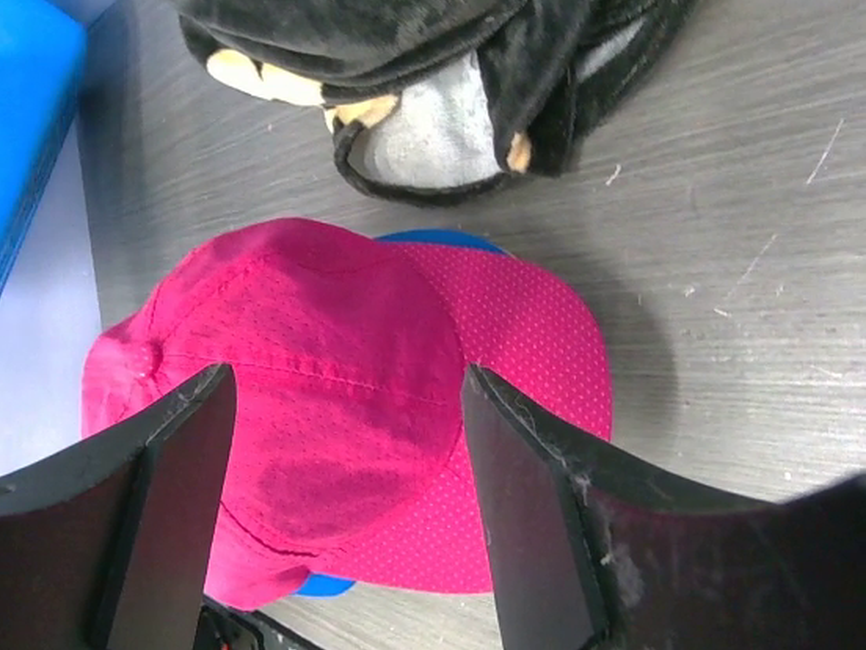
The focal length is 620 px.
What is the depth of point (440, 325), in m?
0.276
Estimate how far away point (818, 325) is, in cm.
27.0
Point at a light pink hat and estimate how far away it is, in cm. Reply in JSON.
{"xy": [349, 333], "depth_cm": 24.6}
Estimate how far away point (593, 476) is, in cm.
8.0
